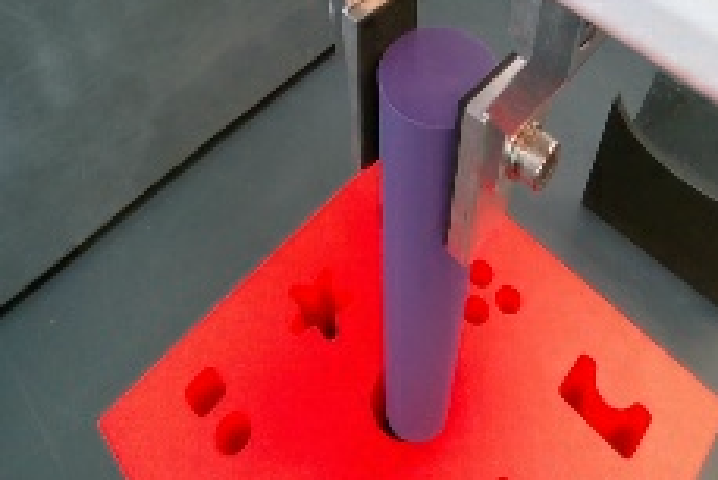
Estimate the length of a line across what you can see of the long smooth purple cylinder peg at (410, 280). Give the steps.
Real size ≈ 14.9 cm
Opposite edges: (392, 432), (441, 30)
Size in pixels = √((441 - 392)² + (432 - 30)²) = 405 px
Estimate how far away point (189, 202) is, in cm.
38.3
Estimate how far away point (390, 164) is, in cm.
13.8
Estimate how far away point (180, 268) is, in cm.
35.3
